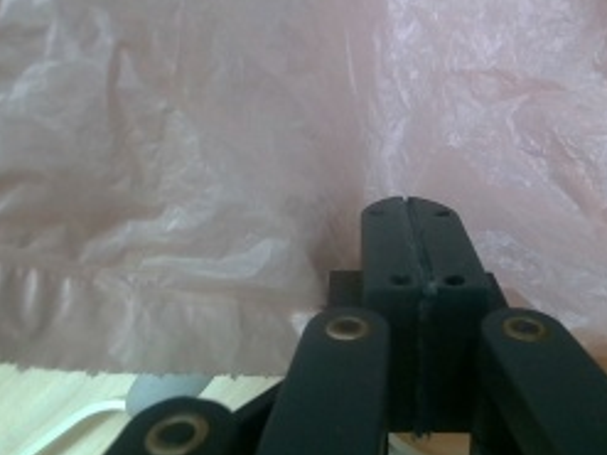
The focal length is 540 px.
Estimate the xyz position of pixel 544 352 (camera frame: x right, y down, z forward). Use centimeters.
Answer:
(3.0, 1.6, 6.4)

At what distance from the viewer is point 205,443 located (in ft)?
0.19

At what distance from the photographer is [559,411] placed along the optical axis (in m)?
0.05

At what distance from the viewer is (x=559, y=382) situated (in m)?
0.06

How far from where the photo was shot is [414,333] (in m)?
0.08

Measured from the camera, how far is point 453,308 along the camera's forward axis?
0.251ft

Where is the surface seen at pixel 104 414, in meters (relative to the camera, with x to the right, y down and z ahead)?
(-0.128, 0.121, 0.363)

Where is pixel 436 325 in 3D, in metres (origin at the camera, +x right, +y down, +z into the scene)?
(0.020, 0.014, 0.078)

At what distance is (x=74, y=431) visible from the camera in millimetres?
359

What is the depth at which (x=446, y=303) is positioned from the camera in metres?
0.08

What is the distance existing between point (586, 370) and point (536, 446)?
12 mm

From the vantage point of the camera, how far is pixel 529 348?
6.5cm

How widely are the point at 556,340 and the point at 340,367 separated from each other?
28mm

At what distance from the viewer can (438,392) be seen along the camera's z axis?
80 mm
